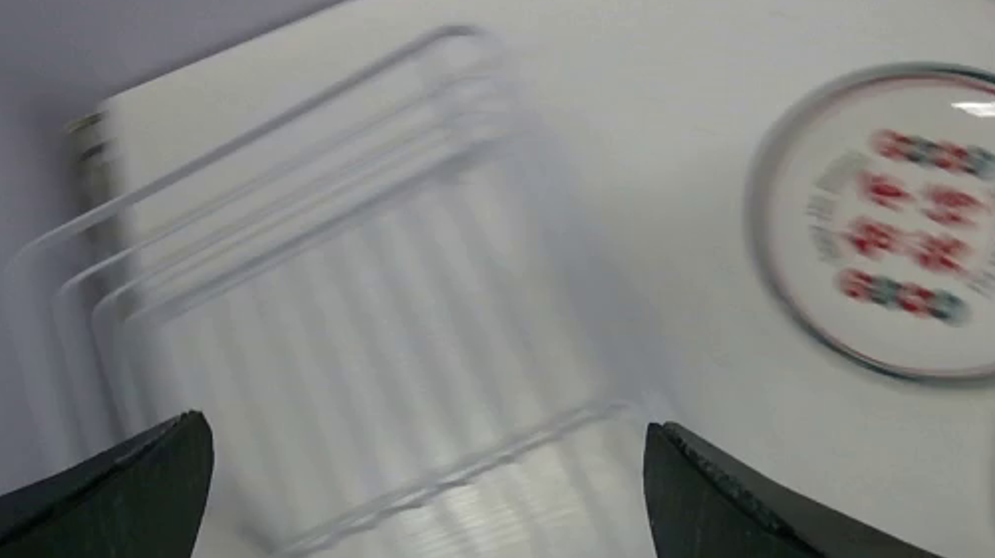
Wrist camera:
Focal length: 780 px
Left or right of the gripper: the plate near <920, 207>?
Right

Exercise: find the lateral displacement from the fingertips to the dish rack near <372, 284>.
Left 5.4 cm

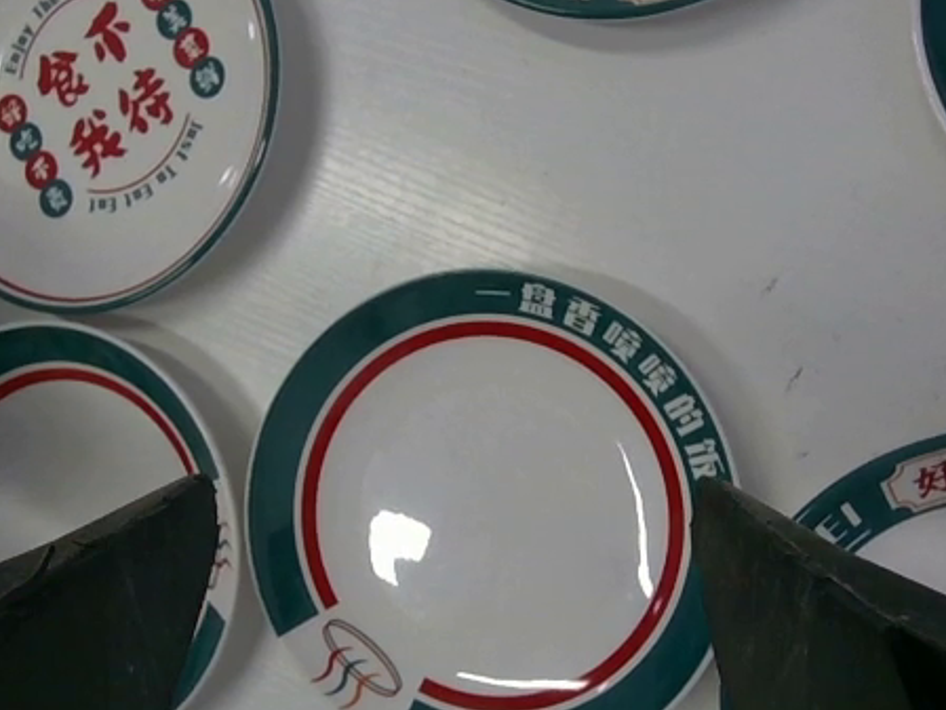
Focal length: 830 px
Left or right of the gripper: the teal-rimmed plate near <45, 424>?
Left

